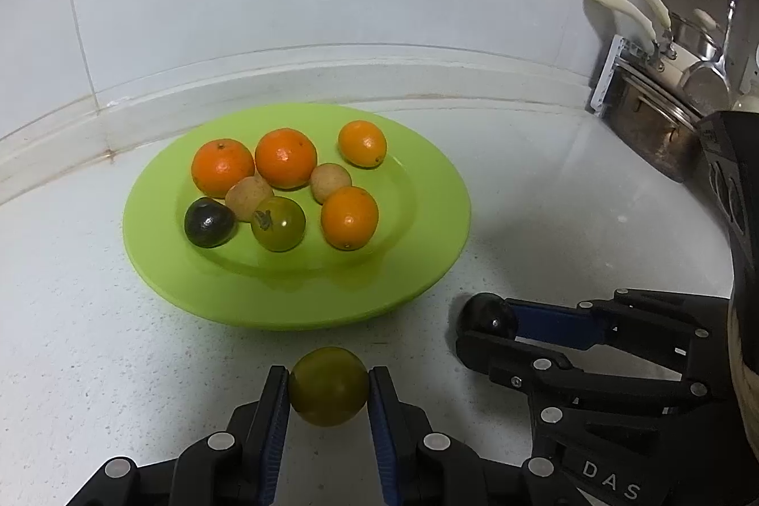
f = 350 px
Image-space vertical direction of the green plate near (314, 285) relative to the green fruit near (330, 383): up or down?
up
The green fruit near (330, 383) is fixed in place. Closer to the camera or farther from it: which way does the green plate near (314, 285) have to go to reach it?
closer
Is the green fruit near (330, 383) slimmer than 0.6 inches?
no
